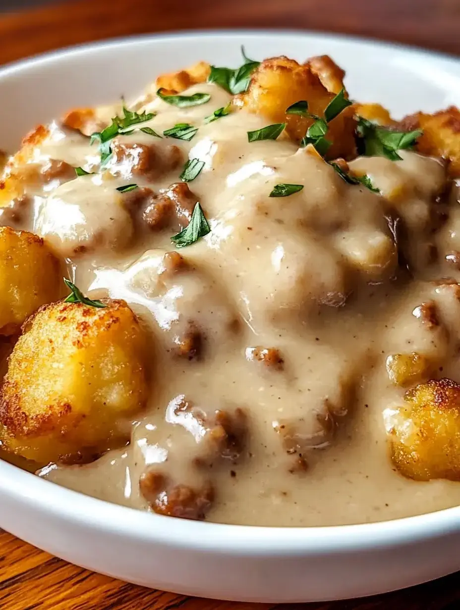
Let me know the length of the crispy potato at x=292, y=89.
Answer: Roughly 4 centimeters.
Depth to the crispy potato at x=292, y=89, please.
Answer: Roughly 35 centimeters.
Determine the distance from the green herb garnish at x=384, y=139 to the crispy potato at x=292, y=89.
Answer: Roughly 3 centimeters.
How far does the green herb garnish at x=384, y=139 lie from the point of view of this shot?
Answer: Roughly 36 centimeters.
